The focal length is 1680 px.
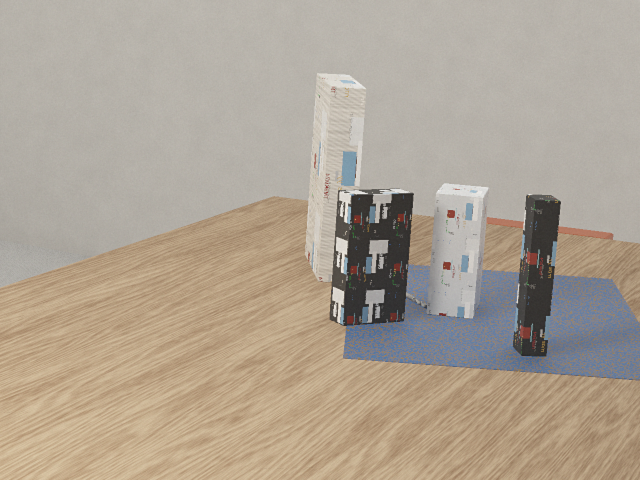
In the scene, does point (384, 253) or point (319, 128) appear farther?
point (319, 128)

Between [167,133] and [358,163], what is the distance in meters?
3.993

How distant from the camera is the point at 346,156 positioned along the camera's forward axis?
2465 millimetres

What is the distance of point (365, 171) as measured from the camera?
602.5cm

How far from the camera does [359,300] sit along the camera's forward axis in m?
2.242

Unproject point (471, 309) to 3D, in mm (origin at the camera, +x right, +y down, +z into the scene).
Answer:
(209, 96, 2325)

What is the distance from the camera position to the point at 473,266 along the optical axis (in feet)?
7.590

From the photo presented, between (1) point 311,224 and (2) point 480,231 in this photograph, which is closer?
(2) point 480,231

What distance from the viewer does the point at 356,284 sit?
2.235m

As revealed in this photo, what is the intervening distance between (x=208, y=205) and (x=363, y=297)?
4146mm

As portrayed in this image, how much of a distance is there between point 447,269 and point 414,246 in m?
0.507

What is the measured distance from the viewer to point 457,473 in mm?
1670

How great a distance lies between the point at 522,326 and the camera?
214.1 cm

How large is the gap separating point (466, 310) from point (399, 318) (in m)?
0.105

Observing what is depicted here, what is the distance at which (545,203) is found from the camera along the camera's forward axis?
210.7 cm

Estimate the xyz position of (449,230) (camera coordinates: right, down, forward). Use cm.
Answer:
(17.8, -1.3, 231.1)

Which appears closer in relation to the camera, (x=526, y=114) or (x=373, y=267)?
(x=373, y=267)
